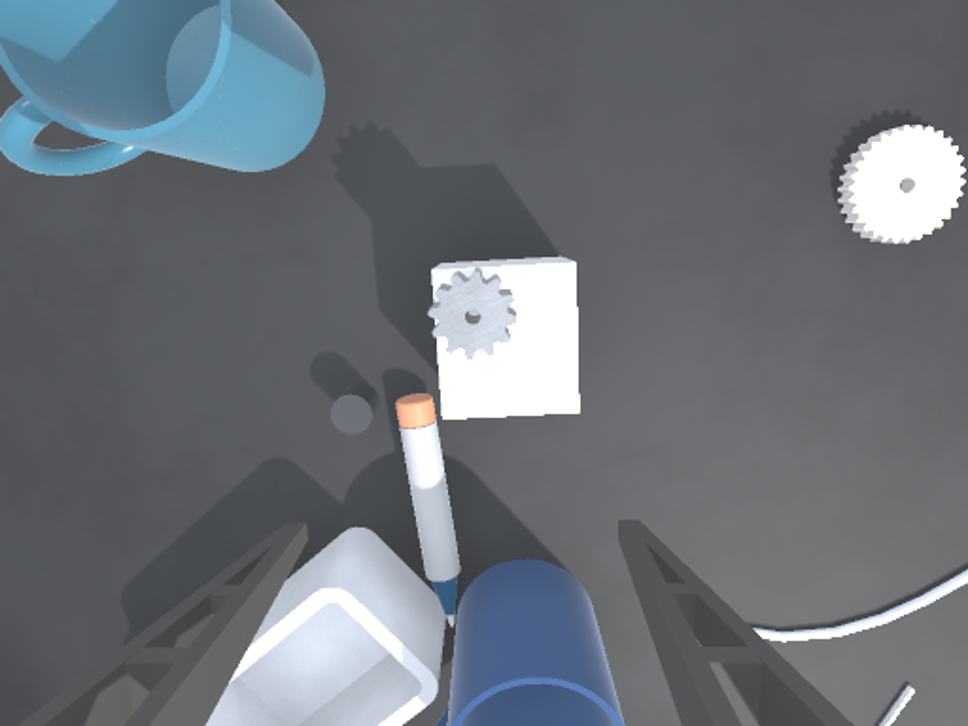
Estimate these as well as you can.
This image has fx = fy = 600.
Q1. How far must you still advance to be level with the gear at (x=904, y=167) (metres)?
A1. 0.165 metres

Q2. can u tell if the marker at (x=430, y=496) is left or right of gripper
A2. left

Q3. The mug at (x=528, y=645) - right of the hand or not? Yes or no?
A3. yes

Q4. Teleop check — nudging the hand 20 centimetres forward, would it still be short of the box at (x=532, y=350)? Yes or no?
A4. no

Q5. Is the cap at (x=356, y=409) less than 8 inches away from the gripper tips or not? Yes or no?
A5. yes

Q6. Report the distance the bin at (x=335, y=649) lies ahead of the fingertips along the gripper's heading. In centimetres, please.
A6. 16.8 centimetres

